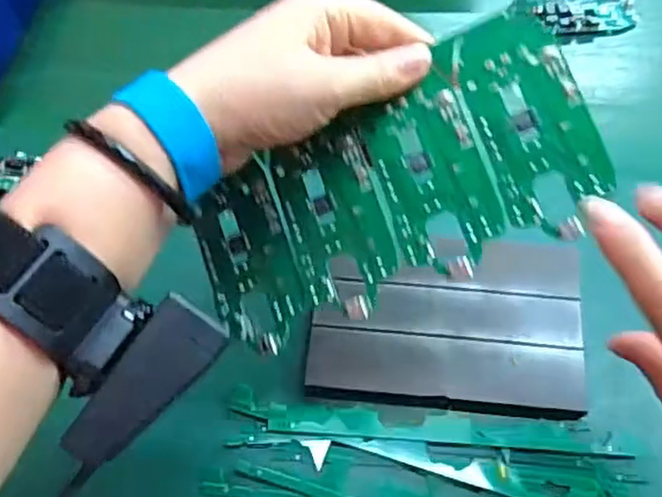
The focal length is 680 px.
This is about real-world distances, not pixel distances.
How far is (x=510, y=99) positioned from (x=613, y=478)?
0.653 ft

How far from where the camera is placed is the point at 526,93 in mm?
295

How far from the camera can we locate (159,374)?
0.258m

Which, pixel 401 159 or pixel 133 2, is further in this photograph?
pixel 133 2

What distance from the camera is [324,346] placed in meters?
0.368

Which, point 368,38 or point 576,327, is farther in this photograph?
point 576,327

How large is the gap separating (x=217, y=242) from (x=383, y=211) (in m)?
0.086

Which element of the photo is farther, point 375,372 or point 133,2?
point 133,2

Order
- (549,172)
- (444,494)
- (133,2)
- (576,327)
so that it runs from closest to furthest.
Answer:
(549,172), (444,494), (576,327), (133,2)

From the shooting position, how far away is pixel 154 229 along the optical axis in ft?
0.878

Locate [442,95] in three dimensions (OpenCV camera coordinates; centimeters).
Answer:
(5.0, -6.8, 30.3)

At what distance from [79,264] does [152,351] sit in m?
0.044

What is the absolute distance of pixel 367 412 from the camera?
0.358 meters

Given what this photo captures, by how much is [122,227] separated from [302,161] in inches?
3.88

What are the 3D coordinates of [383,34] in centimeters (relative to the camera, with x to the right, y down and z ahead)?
(2.3, -9.6, 30.3)

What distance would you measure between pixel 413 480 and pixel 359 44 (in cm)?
21.3

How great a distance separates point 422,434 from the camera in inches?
13.88

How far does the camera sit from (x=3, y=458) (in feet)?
0.810

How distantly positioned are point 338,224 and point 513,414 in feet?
0.478

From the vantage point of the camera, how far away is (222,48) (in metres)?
0.275

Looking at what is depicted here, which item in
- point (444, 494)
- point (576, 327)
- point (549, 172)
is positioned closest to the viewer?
point (549, 172)

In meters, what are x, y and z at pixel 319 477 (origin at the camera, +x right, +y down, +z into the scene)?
(-0.006, 0.117, 0.345)

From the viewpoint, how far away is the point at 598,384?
0.364 meters
